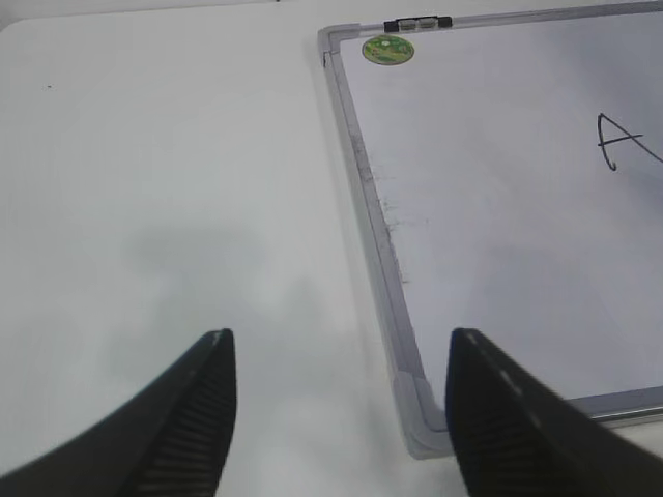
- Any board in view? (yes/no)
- Yes
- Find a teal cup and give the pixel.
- I don't see a teal cup.
